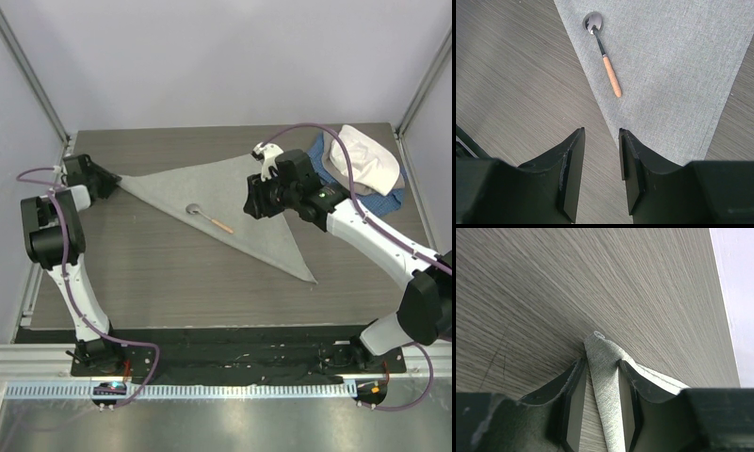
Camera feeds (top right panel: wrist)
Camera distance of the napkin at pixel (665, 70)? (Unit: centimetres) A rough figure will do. 30 cm
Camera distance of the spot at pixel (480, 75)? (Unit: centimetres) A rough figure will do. 41 cm
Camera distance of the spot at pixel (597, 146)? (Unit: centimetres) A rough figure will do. 34 cm
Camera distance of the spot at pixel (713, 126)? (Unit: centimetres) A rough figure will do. 28 cm
